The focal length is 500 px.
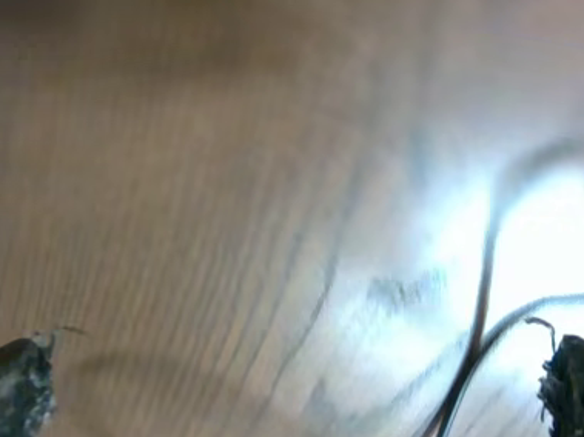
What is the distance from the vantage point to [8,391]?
3.33 inches

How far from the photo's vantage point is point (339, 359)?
225mm

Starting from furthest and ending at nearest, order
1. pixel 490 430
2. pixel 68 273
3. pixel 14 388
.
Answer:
pixel 490 430
pixel 68 273
pixel 14 388

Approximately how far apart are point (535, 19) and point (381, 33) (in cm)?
5.5

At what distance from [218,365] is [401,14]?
165 millimetres

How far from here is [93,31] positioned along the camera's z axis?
18.0 cm

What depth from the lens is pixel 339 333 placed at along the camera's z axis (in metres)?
0.22

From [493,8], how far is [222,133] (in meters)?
0.11

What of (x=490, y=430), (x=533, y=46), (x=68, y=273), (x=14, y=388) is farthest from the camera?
(x=490, y=430)

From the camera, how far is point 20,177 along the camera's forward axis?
19.9 cm

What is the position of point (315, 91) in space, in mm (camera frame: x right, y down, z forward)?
(9, -47, 186)

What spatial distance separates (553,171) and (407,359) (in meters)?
0.10

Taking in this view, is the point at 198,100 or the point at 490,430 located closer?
the point at 198,100

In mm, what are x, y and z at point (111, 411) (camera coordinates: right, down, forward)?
(-85, 91, 236)

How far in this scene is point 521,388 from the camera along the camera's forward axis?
229mm

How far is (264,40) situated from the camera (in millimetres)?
180

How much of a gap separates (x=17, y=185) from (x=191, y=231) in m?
0.07

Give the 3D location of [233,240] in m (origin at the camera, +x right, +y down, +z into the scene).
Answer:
(-0.024, 0.009, 0.206)

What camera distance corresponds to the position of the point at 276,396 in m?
0.23

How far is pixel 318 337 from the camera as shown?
0.22 m

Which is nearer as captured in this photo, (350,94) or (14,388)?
(14,388)

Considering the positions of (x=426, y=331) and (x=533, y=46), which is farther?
(x=426, y=331)

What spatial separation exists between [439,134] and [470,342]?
0.310 feet
